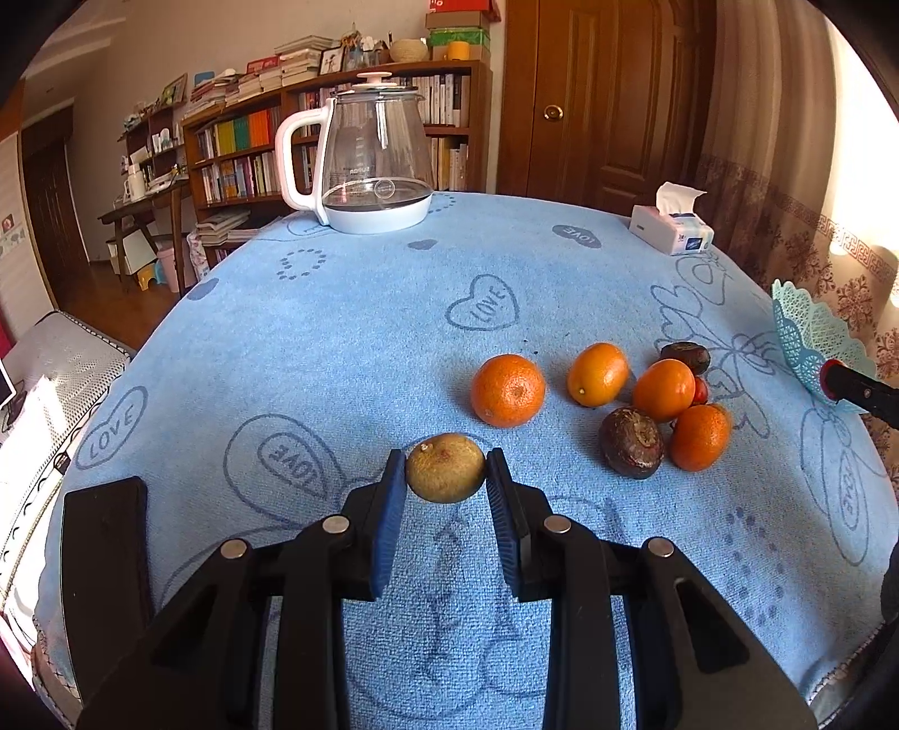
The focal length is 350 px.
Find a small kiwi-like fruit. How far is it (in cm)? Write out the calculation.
Position in the image: (444, 470)
Edges: (405, 468), (484, 468)
Apparent span = 484 - 405 = 79 px
True span ≈ 2.7 cm
Depth = focal length * true span / apparent span = 350 * 2.7 / 79 = 12.0 cm
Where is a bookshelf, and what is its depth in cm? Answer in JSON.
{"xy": [267, 204], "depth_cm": 145.1}
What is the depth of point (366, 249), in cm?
34.2
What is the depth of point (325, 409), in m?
0.191
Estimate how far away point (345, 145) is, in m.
0.335
